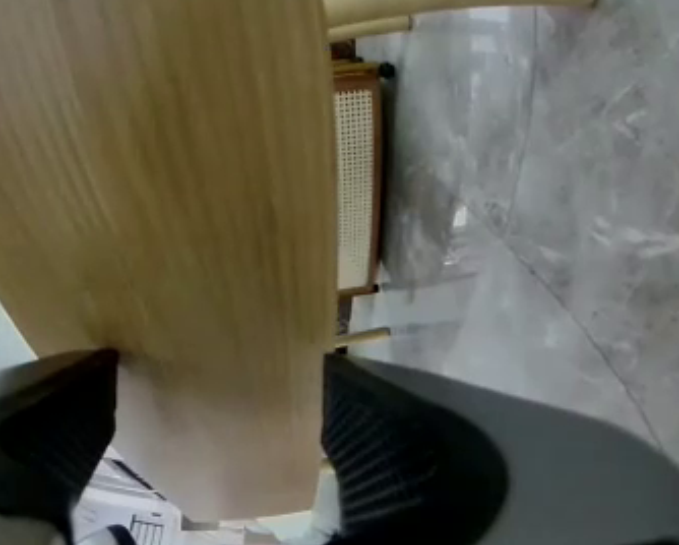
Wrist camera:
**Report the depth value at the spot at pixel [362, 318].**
It's about 133.3 cm away.

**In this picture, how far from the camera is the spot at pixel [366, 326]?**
Maybe 129.2 cm.

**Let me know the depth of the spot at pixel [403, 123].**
66.6 cm from the camera.

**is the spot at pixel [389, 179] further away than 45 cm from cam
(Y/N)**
Y

